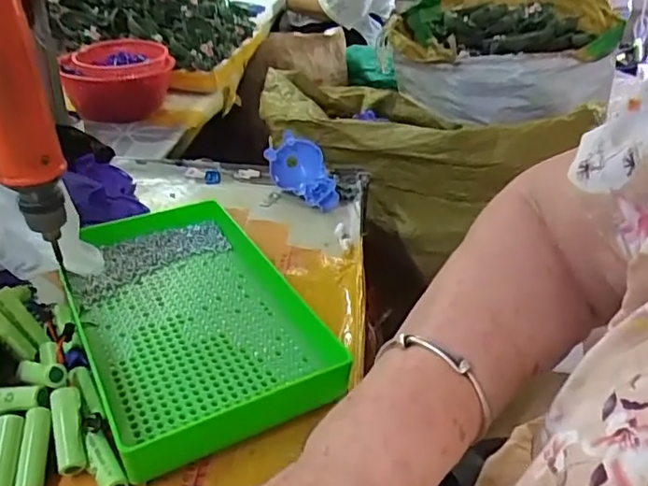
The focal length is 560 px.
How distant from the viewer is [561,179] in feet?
1.091

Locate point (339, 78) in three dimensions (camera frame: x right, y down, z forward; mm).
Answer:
(43, -457, 1563)

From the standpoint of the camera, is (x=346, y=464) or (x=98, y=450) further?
(x=98, y=450)

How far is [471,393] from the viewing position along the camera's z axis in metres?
0.264

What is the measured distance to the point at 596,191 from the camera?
0.843 feet

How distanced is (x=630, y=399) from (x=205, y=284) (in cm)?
33.8

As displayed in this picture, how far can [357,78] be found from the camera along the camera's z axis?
1.603m

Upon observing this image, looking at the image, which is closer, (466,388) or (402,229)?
(466,388)

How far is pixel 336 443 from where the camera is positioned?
9.48 inches

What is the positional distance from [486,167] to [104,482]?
0.503 meters

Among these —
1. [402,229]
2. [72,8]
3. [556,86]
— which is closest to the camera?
[402,229]

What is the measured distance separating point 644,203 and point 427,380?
0.121m

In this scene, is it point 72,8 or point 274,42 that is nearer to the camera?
point 72,8

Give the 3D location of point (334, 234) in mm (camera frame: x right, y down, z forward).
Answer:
(11, -9, 560)

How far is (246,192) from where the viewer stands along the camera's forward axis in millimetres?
627

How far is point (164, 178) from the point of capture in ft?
2.095

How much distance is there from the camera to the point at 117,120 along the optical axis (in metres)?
0.877

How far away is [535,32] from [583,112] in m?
0.344

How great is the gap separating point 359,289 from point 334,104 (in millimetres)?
559

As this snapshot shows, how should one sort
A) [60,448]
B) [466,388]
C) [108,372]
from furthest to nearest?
[108,372]
[60,448]
[466,388]

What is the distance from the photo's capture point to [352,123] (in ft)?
2.281

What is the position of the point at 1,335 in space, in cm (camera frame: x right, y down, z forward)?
(-21.5, 6.2, 37.7)

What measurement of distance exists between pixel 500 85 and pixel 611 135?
0.651 meters
